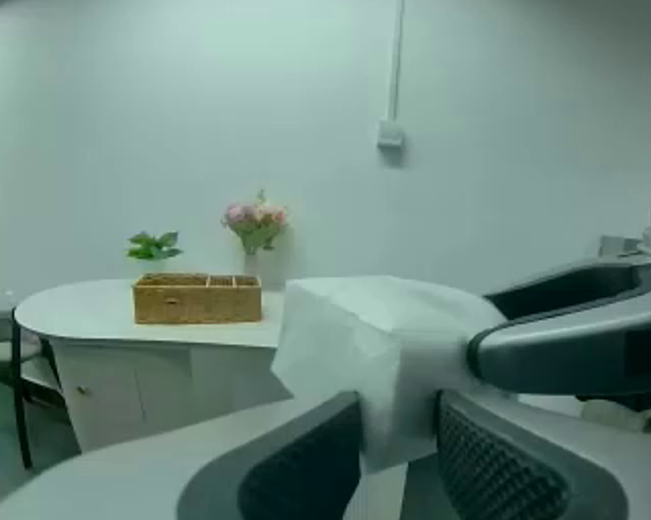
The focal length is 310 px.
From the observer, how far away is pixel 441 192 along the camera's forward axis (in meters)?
1.127

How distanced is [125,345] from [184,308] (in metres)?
0.163

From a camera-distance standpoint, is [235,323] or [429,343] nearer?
[429,343]

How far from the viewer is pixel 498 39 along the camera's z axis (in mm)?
1018

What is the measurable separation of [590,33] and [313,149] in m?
1.531

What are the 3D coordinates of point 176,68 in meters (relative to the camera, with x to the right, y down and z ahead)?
(-0.648, -0.770, 1.139)

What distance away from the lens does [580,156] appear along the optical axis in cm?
105.3

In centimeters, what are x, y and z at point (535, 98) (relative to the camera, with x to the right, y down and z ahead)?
(88.8, -71.7, 103.9)

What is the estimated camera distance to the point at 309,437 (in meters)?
0.077

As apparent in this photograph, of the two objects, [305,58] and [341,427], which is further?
[305,58]

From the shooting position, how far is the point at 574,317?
0.300 feet

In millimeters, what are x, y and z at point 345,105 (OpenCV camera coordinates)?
(60, -594, 1108)

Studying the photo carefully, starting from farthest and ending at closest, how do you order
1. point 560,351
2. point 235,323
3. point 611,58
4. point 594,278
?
point 611,58 → point 235,323 → point 594,278 → point 560,351

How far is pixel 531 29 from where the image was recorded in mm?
992

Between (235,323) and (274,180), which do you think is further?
(274,180)

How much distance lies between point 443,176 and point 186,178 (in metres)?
1.012

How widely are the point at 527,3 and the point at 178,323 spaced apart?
188.1 centimetres

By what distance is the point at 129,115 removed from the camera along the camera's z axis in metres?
1.185

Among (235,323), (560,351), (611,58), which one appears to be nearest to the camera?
(560,351)

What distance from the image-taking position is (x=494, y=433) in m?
0.064

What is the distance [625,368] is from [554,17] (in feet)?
5.845

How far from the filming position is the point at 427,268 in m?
1.166

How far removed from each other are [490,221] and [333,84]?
83.7 centimetres
